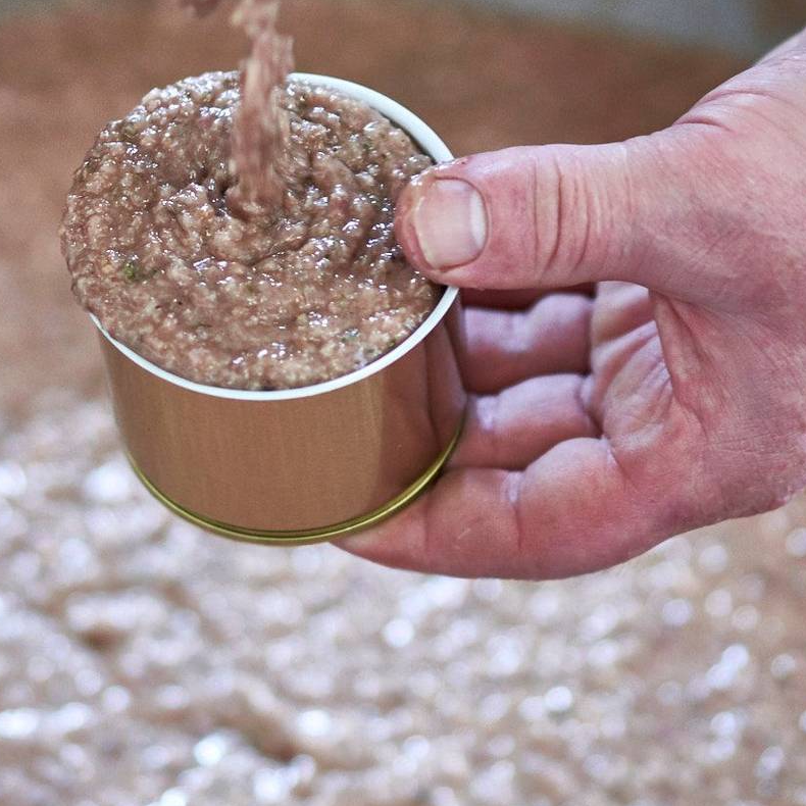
* **object width the metal tin can near (x=301, y=429):** 6.6 cm
* **the can rim near (x=378, y=361) width estimate:** 6.9 cm
* **Euclidean the can rim near (x=378, y=361)–the metal tin can near (x=301, y=429):** 1.9 cm
* **the metal tin can near (x=301, y=429) depth estimate:** 50.3 cm
* **the can rim near (x=378, y=361) depth estimate:** 50.0 cm
